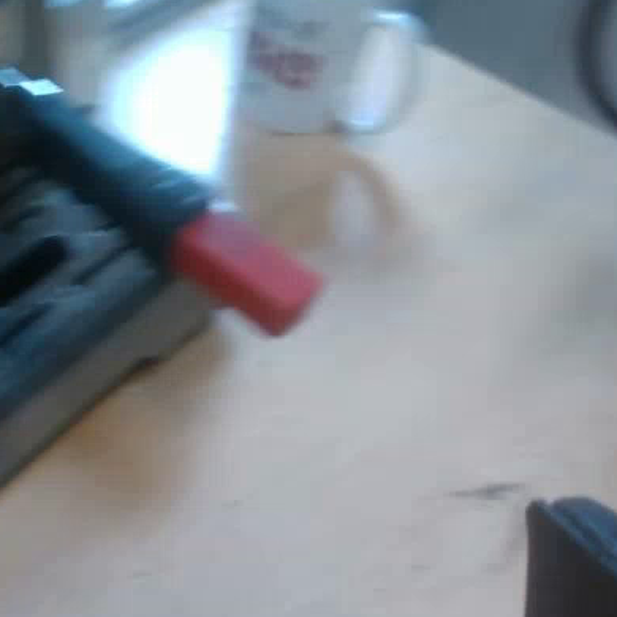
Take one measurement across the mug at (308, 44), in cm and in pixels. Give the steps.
Real span ≈ 10.0 cm
Endpoints: (247, 44), (421, 44)
Span in the image = 421 - 247 = 174 px
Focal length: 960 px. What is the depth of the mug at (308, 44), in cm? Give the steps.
Depth = focal length × real span / span in the image = 960 × 10.0 / 174 = 55.2 cm
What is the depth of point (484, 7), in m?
1.032
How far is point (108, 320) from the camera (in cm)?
41.2
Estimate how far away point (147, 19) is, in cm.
65.8
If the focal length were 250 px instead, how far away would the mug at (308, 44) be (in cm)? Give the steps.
Depth = focal length × real span / span in the image = 250 × 10.0 / 174 = 14.4 cm
